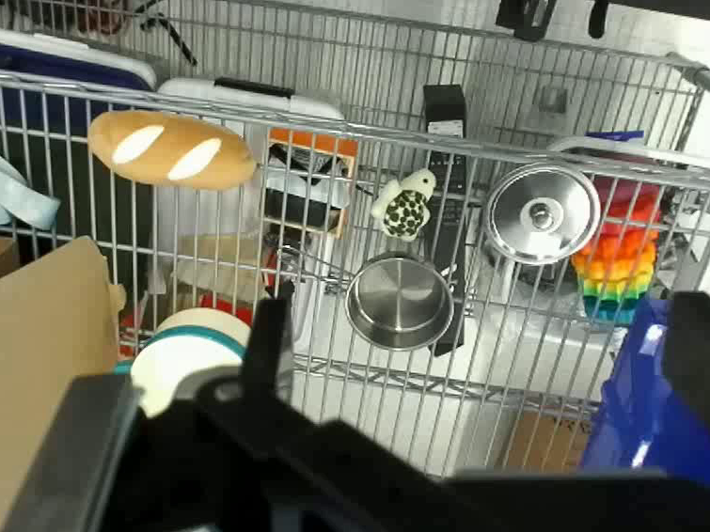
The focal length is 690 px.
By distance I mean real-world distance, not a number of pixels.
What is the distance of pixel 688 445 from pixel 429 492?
21.82 inches

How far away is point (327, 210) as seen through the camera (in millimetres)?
910

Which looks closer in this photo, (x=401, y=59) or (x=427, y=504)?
(x=427, y=504)

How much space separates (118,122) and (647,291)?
79.3 cm

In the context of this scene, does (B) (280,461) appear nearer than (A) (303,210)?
Yes

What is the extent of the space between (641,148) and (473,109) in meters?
0.302

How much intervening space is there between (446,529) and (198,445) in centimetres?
5.1

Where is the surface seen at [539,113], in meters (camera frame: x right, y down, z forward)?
(0.322, -0.267, 1.196)

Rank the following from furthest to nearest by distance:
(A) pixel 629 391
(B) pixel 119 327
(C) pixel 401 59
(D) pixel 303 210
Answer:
(C) pixel 401 59 → (D) pixel 303 210 → (B) pixel 119 327 → (A) pixel 629 391

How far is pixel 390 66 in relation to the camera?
47.11 inches

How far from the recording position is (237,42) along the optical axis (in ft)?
3.967

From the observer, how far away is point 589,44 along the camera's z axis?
3.741 feet

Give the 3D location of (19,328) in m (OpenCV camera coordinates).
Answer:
(-0.288, 0.053, 0.597)

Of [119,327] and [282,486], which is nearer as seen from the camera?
[282,486]

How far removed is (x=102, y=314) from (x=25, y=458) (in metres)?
0.146

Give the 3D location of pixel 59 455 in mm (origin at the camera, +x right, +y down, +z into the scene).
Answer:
(-41, 27, 98)

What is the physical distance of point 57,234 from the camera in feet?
2.206

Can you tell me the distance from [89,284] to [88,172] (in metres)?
0.106

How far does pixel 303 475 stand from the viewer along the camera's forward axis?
0.089 m

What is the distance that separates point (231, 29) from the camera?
1.193 m

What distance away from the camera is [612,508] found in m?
0.091

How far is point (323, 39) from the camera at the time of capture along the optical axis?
3.873 feet

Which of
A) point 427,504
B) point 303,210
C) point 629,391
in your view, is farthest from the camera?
point 303,210
